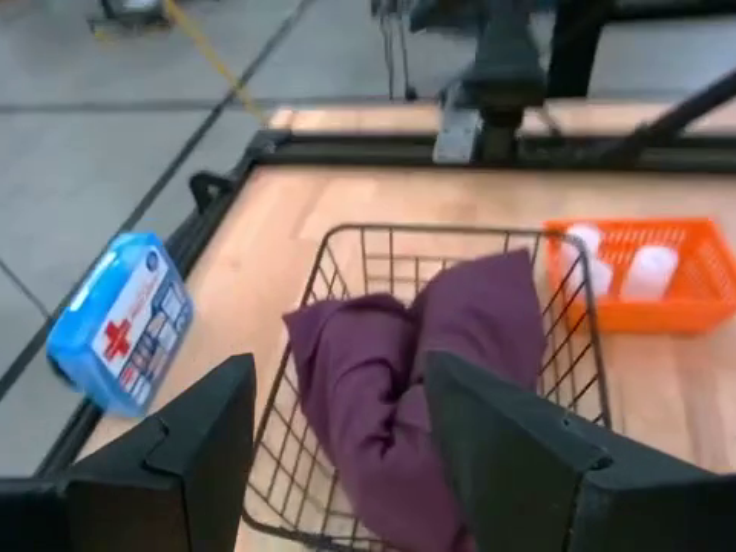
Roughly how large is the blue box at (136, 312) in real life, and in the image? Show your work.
True size ~ 15.7 cm
Endpoints: (84, 392), (171, 262)
Size in pixels = sqrt((171 - 84)**2 + (392 - 262)**2) = 156 px
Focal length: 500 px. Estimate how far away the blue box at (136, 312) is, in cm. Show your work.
Depth = focal length * true size / size in pixels = 500 * 15.7 / 156 = 50.3 cm
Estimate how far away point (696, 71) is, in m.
1.941
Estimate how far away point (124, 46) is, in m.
3.838
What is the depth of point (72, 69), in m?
3.722
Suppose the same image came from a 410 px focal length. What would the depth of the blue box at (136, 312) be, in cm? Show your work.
Depth = focal length * true size / size in pixels = 410 * 15.7 / 156 = 41.3 cm
